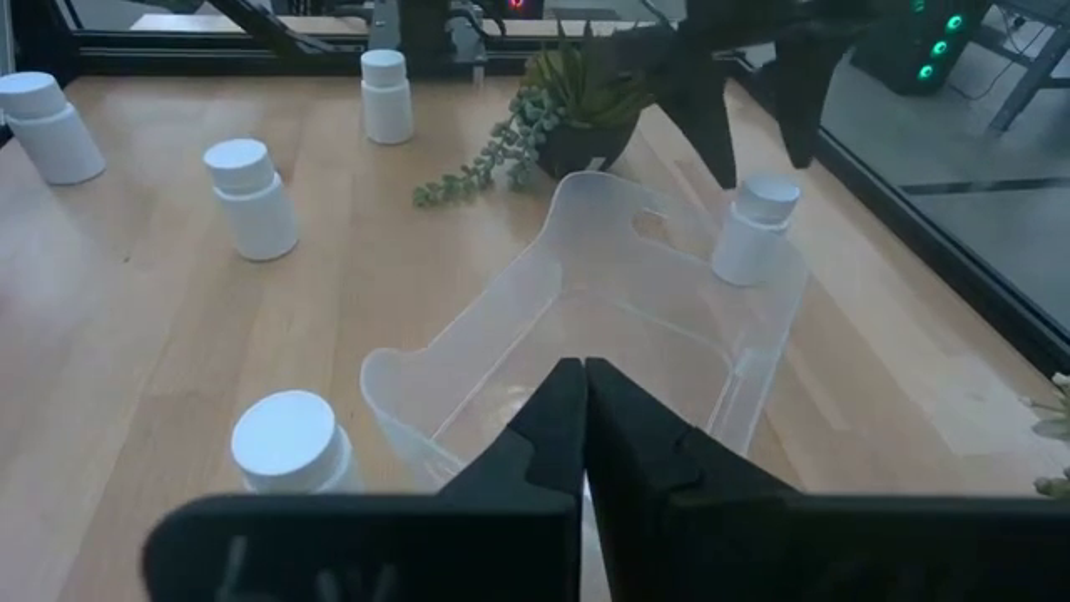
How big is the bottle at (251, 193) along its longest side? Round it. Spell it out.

Eight centimetres

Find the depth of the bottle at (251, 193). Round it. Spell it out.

Thirty-three centimetres

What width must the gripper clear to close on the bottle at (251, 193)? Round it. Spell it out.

Four centimetres

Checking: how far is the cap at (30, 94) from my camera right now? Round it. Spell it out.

Thirty-seven centimetres

